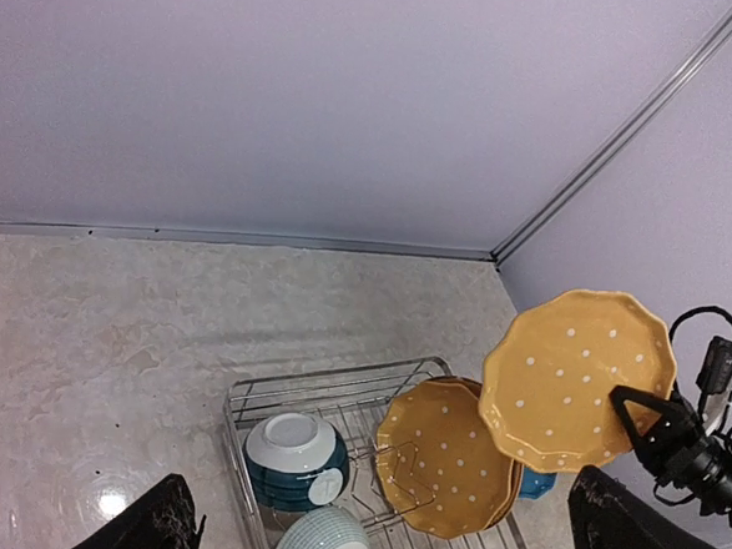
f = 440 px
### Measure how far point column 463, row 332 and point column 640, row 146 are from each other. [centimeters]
around 54.6 cm

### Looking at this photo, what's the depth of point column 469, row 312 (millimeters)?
around 860 mm

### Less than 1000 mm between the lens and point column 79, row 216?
yes

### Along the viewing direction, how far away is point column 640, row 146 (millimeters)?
around 774 mm

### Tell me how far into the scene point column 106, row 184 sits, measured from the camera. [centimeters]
around 51.8 cm

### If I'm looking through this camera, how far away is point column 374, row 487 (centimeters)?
around 53.8 cm

